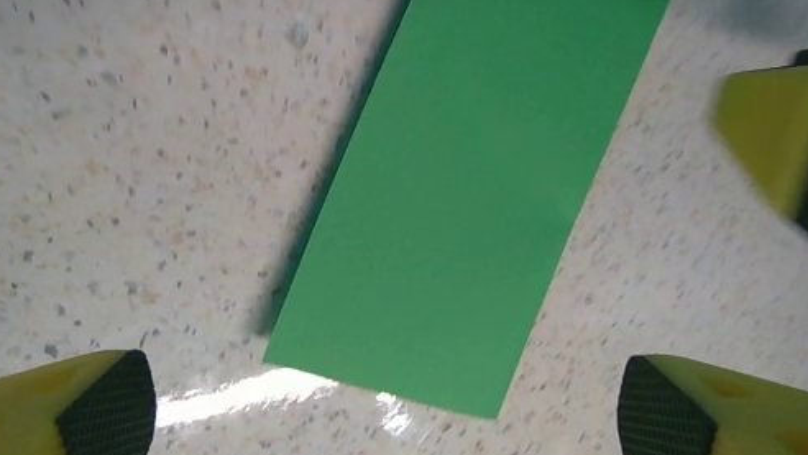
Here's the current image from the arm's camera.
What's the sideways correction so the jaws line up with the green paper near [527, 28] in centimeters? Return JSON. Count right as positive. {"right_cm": 5.1}
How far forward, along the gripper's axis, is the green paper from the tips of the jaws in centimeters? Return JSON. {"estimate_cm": 16.3}
